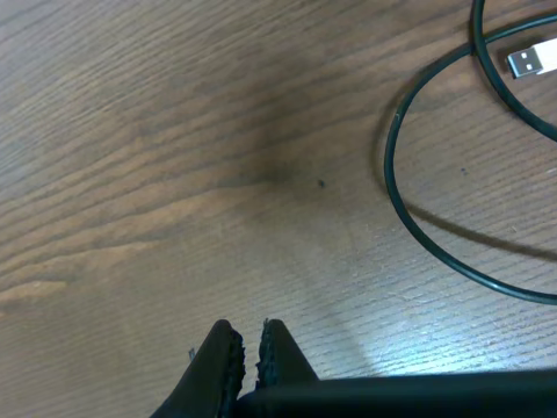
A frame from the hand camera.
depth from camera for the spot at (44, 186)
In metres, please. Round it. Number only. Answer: 0.26
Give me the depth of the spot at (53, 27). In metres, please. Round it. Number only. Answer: 0.26
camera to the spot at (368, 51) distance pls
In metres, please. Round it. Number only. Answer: 0.21
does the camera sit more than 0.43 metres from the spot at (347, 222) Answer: nope
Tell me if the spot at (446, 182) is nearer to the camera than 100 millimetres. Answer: nope
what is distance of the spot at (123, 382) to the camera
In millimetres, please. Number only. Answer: 235
